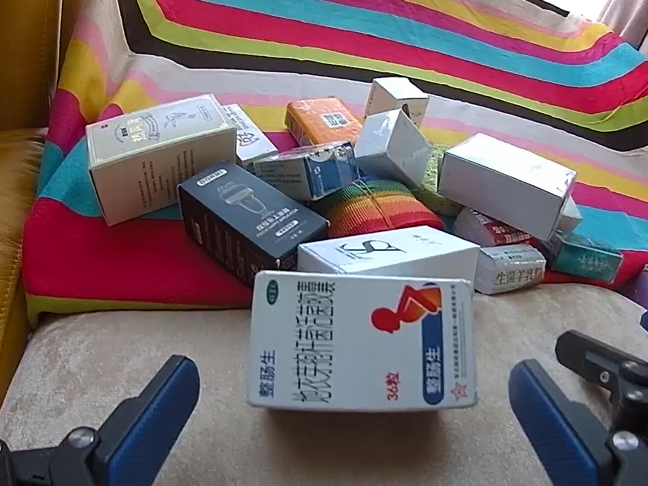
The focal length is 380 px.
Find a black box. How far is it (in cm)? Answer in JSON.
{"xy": [238, 218], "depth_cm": 18.9}
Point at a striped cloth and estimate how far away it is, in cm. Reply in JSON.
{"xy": [262, 20], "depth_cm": 44.5}
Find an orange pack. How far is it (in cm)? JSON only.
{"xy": [323, 120], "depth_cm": 28.9}
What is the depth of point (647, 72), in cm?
47.3
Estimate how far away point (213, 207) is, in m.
0.19
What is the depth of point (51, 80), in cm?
24.0
